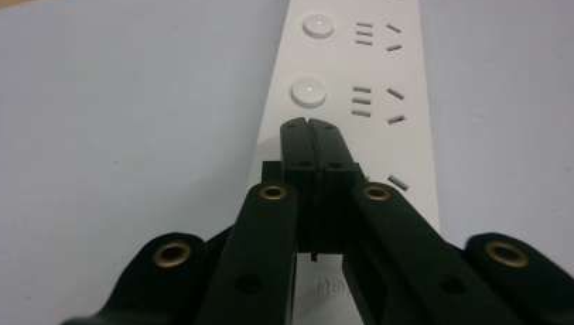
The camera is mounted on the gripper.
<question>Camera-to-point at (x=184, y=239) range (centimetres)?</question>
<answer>6.4 cm</answer>
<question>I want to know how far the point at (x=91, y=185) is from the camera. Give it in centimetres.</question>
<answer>13.6 cm</answer>
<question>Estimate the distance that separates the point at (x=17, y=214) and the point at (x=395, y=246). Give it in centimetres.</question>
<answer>15.3 cm</answer>
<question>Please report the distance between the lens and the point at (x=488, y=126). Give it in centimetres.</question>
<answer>16.2 cm</answer>
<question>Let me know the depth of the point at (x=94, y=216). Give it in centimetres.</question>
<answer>12.9 cm</answer>
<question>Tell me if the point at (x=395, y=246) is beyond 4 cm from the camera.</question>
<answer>Yes</answer>
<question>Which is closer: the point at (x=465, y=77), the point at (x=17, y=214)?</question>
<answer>The point at (x=17, y=214)</answer>
